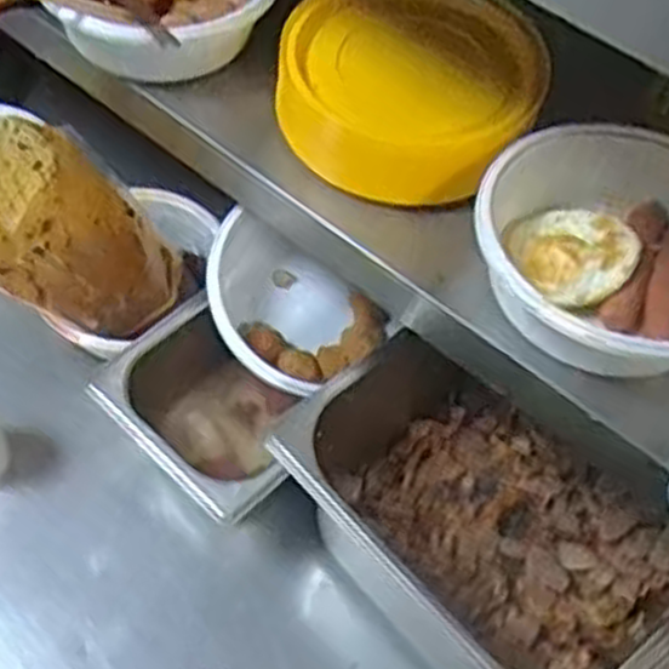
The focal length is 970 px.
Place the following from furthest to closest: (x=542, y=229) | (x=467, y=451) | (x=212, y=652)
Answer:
(x=467, y=451) → (x=212, y=652) → (x=542, y=229)

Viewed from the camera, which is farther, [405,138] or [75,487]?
[75,487]

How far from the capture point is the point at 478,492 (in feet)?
2.591

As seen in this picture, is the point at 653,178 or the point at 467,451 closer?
the point at 653,178

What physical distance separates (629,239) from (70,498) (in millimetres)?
461

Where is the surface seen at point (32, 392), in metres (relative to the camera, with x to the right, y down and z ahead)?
(-0.261, 0.049, 0.815)

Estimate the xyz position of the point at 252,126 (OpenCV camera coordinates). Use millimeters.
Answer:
(-59, -148, 693)

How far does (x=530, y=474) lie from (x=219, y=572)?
0.857ft

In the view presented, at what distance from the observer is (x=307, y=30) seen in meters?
0.659

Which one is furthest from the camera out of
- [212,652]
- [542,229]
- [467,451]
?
[467,451]

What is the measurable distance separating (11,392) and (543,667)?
0.482 meters

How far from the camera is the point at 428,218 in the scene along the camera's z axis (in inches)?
25.38

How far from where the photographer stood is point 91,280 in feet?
2.515

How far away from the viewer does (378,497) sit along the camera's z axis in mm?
771

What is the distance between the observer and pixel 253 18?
0.686 m

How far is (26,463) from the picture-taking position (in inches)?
30.29

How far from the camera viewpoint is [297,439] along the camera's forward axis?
64.4cm

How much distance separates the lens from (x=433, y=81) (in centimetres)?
65.4

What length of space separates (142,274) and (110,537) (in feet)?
0.733

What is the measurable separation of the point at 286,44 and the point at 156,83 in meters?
0.103

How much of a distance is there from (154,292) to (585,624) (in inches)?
17.32

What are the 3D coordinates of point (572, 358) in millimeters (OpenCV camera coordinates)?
(136, 14, 569)
